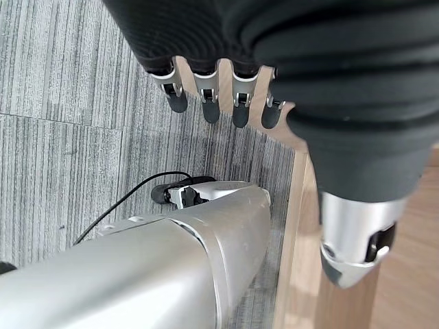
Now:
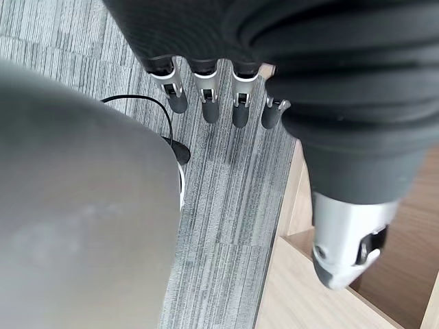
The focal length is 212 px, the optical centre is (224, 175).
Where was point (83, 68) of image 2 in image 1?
[75, 135]
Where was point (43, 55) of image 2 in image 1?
[35, 127]
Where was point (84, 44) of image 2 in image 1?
[74, 112]
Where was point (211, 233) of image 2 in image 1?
hidden
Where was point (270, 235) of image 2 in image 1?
[272, 274]
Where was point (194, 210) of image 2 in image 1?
hidden
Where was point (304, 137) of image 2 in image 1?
on the gripper
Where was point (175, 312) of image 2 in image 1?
out of view
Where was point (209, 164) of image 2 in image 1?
hidden
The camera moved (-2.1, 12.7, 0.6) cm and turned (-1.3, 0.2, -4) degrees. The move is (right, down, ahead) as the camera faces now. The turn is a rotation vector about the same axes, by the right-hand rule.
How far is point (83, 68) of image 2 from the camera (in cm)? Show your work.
Match in image 1: (75, 135)
Lens distortion: small
With the camera's turn undone = (75, 135) rotated by (1.3, -0.2, 4) degrees = (76, 119)
Disparity in y = 119 - 68 = 51 px
Pixels from centre = 119 - 175 = -56 px
Depth = (focal length * move down - pixels from centre * move ahead) / disparity = (212 * 12.7 - (-56) * 0.6) / 51 = (2692.4 - (-33.6)) / 51 = 2726 / 51 = 53.5 cm
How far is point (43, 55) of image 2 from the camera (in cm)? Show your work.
Match in image 1: (35, 127)
Lens distortion: small
With the camera's turn undone = (35, 127) rotated by (1.3, -0.2, 4) degrees = (37, 109)
Disparity in y = 109 - 55 = 54 px
Pixels from centre = 109 - 175 = -66 px
Depth = (focal length * move down - pixels from centre * move ahead) / disparity = (212 * 12.7 - (-66) * 0.6) / 54 = (2692.4 - (-39.6)) / 54 = 2732 / 54 = 50.6 cm
